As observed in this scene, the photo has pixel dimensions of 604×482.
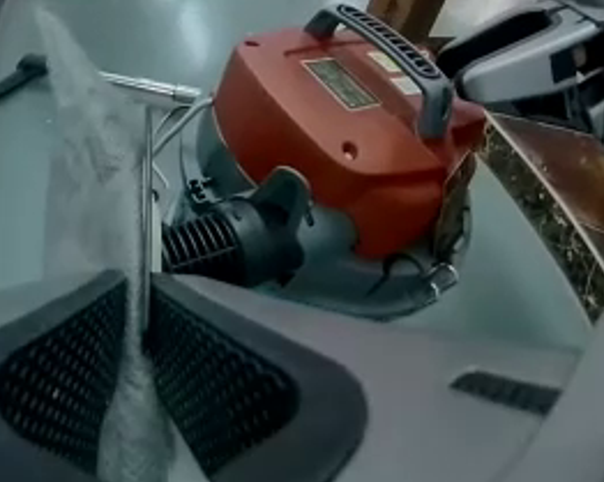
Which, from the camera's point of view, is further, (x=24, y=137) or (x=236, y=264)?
(x=24, y=137)

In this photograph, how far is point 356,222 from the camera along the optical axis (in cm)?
26.1

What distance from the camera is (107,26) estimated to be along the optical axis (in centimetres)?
82.0

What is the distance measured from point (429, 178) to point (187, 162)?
0.21 metres

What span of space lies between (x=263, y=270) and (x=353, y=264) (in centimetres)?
7.9

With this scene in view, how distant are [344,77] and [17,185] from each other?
2.004 feet

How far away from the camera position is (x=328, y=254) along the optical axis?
10.32 inches

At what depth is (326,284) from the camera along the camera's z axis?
0.936 feet

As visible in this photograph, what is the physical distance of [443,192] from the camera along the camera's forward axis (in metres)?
0.28

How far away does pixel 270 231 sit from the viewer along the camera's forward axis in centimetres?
23.1

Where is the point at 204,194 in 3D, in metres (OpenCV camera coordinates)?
(-0.082, -0.037, 0.296)

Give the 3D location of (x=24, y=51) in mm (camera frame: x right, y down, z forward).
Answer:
(-750, -501, 647)

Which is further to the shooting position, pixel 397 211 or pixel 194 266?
pixel 397 211

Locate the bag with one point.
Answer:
(91, 151)

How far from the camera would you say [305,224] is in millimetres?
240

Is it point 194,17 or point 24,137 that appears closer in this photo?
point 24,137

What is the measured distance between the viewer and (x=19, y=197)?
498 millimetres

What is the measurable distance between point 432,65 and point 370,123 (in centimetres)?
6.5
